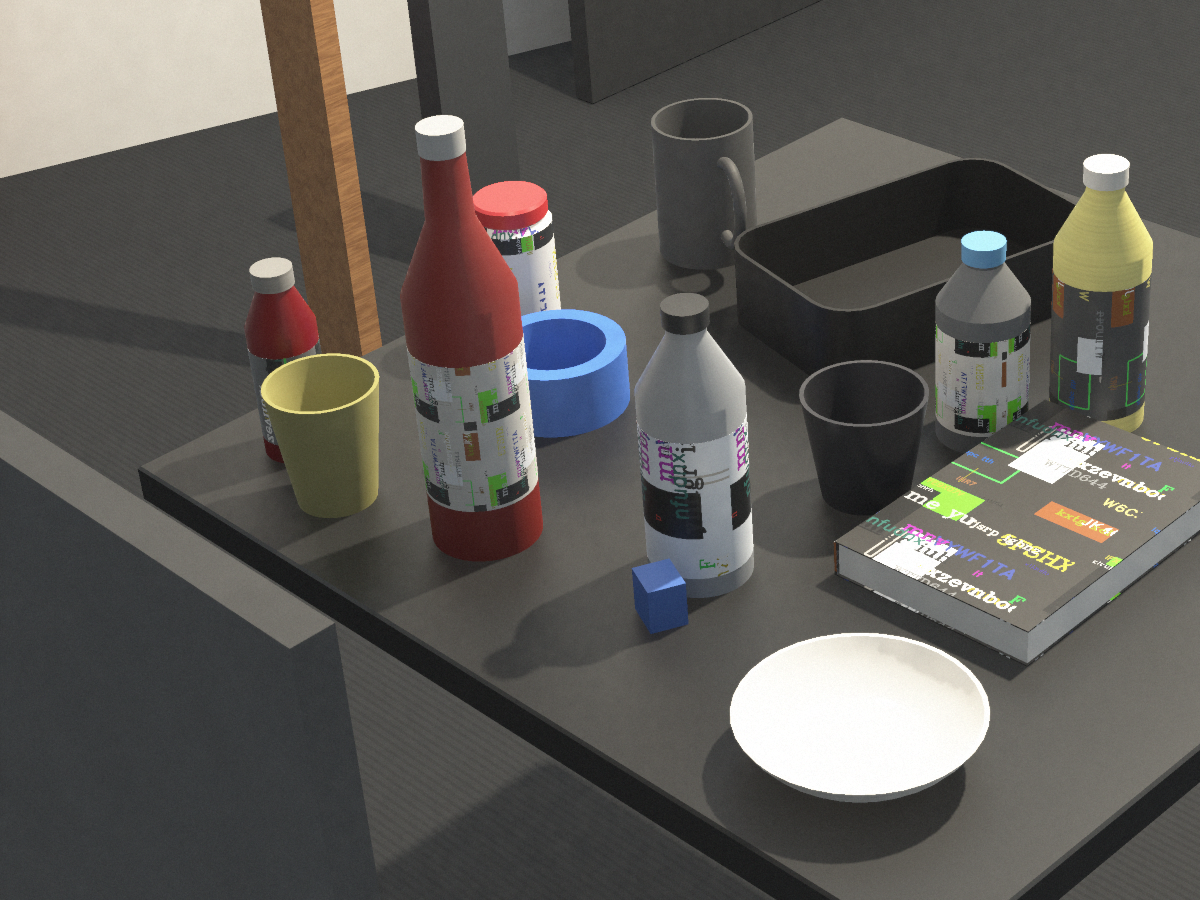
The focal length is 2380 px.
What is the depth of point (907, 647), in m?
1.429
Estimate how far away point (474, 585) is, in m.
1.569
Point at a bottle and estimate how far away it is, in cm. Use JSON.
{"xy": [981, 345], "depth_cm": 161.1}
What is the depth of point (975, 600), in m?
1.469
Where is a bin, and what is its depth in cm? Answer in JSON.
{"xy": [889, 262], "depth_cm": 190.1}
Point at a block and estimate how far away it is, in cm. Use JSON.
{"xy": [660, 596], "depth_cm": 149.7}
